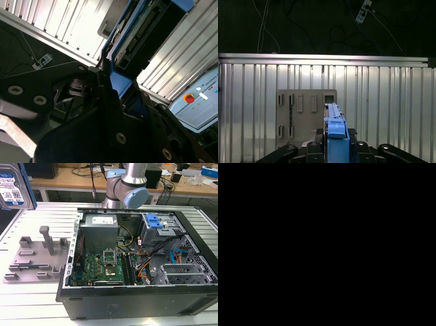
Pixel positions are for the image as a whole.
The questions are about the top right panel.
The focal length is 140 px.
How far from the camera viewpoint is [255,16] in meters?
1.294

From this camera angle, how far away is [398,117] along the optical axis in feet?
1.573

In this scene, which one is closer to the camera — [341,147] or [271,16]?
[341,147]

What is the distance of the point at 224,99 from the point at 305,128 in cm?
30.2

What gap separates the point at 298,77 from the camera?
475 millimetres

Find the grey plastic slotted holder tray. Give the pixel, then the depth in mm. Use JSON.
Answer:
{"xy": [304, 115], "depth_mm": 465}

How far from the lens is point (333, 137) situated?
0.421ft

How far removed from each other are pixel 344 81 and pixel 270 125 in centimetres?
30.2

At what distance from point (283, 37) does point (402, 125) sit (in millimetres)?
1214

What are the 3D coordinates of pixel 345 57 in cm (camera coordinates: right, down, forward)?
(6.9, -9.1, 47.7)

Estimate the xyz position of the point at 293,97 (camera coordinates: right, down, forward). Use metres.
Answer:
(-0.109, 0.050, 0.461)

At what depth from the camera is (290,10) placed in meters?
1.288

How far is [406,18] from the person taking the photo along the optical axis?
4.318 ft

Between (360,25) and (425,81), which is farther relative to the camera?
(360,25)

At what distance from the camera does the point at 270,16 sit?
1.291 m

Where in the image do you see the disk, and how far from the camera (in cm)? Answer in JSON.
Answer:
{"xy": [336, 131], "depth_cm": 13.0}

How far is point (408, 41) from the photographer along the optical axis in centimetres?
131.6

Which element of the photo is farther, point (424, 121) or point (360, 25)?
point (360, 25)

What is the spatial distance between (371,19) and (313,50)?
64.3cm
